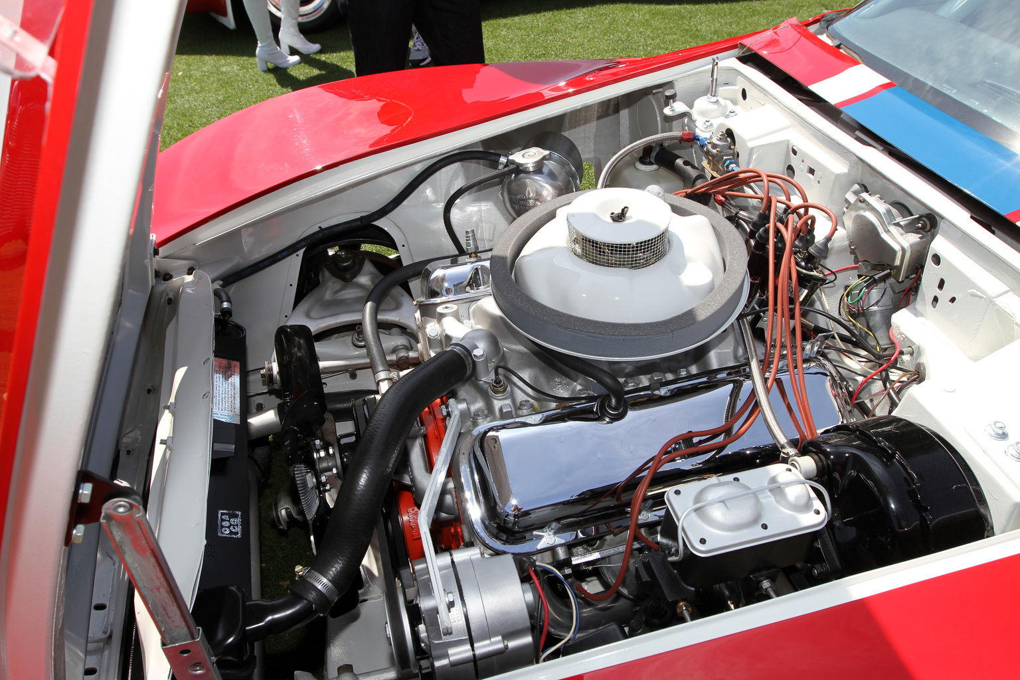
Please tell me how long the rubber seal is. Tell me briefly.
Around 1.2 feet, longest side.
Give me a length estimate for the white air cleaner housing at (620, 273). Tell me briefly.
1.3 feet end to end.
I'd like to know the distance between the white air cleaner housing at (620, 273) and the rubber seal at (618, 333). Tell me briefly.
Best guess: 0.4 feet.
